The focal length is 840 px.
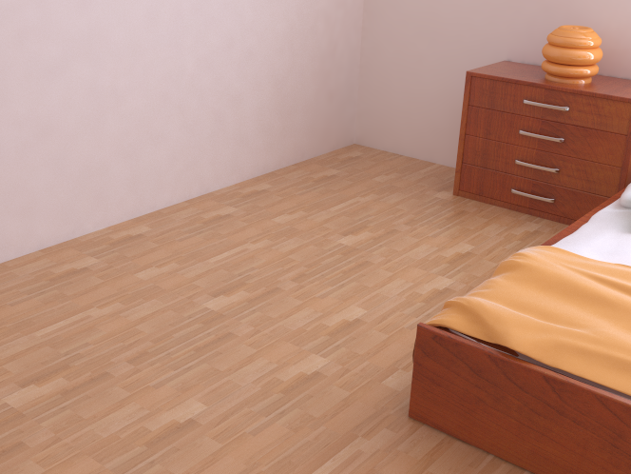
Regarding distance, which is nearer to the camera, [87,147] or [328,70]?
[87,147]

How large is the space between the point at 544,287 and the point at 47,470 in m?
1.47

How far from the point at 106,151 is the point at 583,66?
214 centimetres

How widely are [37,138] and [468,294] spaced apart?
179cm

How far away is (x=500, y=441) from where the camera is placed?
7.37 feet

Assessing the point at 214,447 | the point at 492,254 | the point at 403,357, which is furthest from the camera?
the point at 492,254

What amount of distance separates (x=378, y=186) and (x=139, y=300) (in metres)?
1.69

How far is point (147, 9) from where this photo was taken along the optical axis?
3495 mm

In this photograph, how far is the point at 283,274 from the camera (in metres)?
3.27

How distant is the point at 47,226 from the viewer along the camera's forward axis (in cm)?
338

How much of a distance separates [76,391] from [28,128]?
1202mm

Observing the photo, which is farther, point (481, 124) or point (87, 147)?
point (481, 124)

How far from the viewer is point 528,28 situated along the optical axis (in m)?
4.19

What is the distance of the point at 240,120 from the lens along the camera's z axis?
164 inches

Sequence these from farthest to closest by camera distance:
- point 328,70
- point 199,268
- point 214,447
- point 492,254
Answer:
point 328,70
point 492,254
point 199,268
point 214,447

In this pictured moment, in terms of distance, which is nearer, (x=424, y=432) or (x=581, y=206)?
(x=424, y=432)

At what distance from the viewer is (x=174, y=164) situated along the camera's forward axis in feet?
12.7

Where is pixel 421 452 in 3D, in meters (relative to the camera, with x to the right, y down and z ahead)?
(0.28, 0.57, 2.27)

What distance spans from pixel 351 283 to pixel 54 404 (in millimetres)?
1255

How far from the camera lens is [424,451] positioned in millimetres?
2274

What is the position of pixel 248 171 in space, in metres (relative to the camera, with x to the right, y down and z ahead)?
(-0.34, -0.33, 4.31)

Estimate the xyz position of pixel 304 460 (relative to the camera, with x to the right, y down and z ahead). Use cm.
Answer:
(-3, 58, 221)

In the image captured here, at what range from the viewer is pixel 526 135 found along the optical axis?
3.92m
